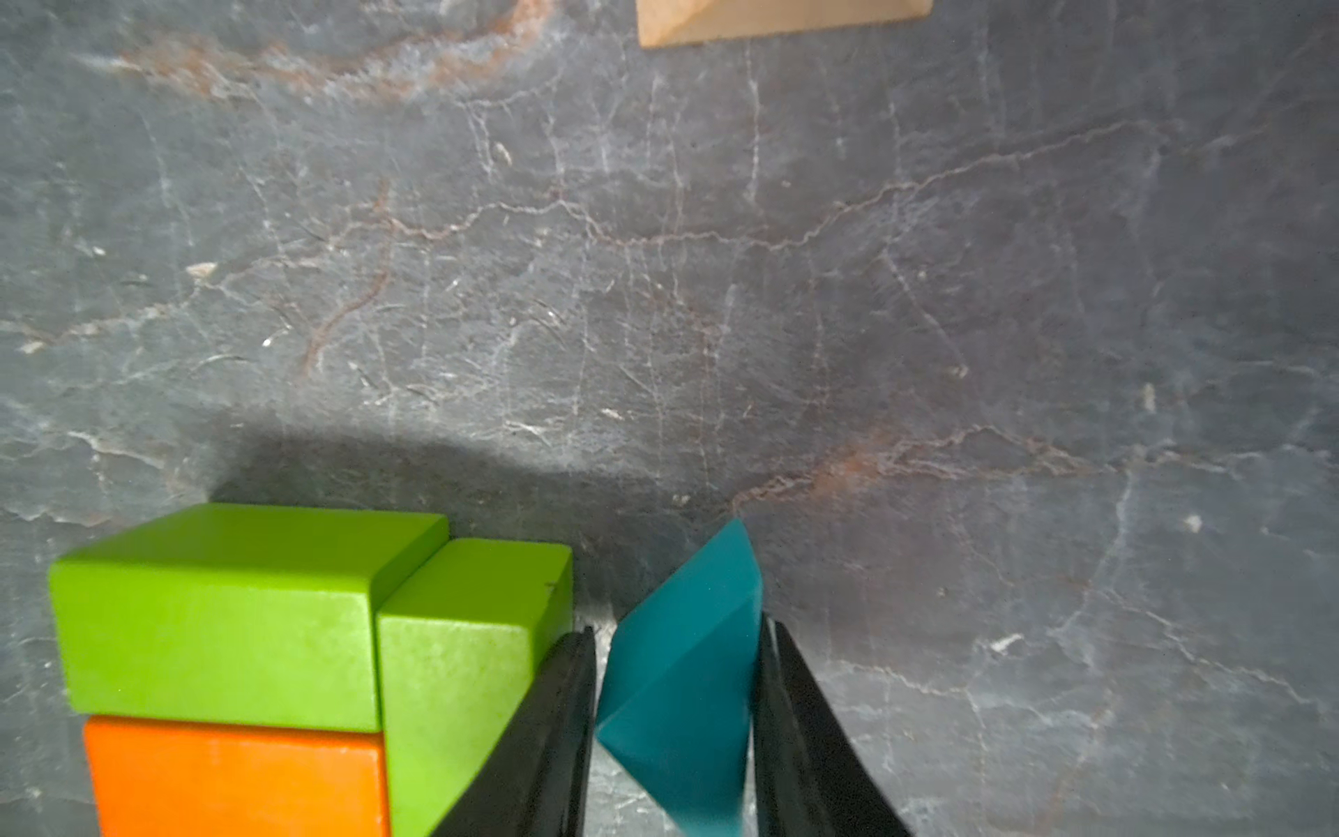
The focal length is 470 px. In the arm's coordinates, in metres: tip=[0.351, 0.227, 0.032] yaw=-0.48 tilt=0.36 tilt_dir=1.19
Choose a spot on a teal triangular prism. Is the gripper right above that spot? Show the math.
Teal triangular prism: at (681, 695)
Where the gripper would land: (684, 678)
Error right in the image ≈ 0.000 m
Error up in the image ≈ 0.003 m
Image right, in the arm's axes = (cos(yaw), sin(yaw)) = (cos(-0.48), sin(-0.48)) = (0.887, -0.462)
Image up, in the arm's axes = (-sin(yaw), cos(yaw)) = (0.462, 0.887)
Move = error right × image right + error up × image up = 0.000 × (0.887, -0.462) + 0.003 × (0.462, 0.887) = (0.001, 0.003) m
New position = tip + move = (0.351, 0.227) + (0.001, 0.003) = (0.352, 0.230) m
Length of the move = √(0.001² + 0.003²) = 0.003 m
Lined up (within 0.02 m)? 0.003 < 0.02, so yes
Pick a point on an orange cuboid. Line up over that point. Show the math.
Orange cuboid: at (231, 779)
Where the gripper would land: (684, 678)
Error right in the image ≈ -0.089 m
Error up in the image ≈ -0.017 m
Image right, in the arm's axes = (cos(yaw), sin(yaw)) = (cos(-0.48), sin(-0.48)) = (0.887, -0.462)
Image up, in the arm's axes = (-sin(yaw), cos(yaw)) = (0.462, 0.887)
Move = error right × image right + error up × image up = -0.089 × (0.887, -0.462) + (-0.017) × (0.462, 0.887) = (-0.087, 0.026) m
New position = tip + move = (0.351, 0.227) + (-0.087, 0.026) = (0.264, 0.253) m
Length of the move = √((-0.087)² + 0.026²) = 0.091 m
Lined up already (within 0.02 m)? 0.091 ≥ 0.02, so no
